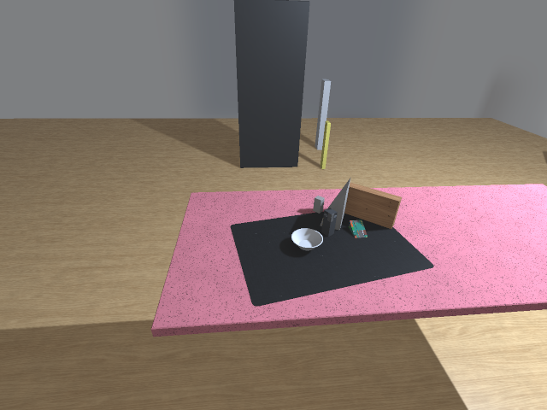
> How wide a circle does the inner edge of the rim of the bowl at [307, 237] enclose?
3.4 inches
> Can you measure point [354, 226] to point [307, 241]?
6.5 inches
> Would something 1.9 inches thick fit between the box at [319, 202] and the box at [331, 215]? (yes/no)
Yes
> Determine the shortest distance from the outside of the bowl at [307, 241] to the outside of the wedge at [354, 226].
4.6 inches
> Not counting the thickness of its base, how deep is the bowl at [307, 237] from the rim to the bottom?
1.0 inches
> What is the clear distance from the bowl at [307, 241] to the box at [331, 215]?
1.5 inches
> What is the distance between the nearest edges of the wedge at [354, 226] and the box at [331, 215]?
2.3 inches
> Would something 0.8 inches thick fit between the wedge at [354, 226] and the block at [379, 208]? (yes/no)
Yes
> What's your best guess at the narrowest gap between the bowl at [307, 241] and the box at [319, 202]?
5.5 inches
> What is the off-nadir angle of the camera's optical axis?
58°
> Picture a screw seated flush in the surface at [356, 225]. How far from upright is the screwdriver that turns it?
24°
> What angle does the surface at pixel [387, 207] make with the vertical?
1°
